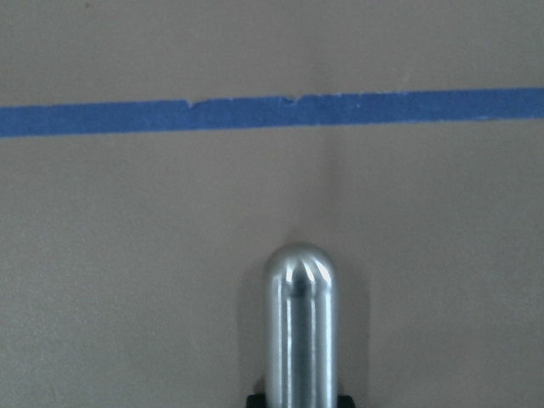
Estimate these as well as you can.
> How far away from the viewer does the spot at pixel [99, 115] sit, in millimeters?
129 millimeters
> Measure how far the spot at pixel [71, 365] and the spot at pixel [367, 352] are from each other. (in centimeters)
11.2 centimeters
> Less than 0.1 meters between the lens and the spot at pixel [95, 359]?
No
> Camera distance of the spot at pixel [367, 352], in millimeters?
149 millimeters
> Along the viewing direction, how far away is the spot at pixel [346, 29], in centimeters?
12.3 centimeters
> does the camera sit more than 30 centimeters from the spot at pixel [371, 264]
No
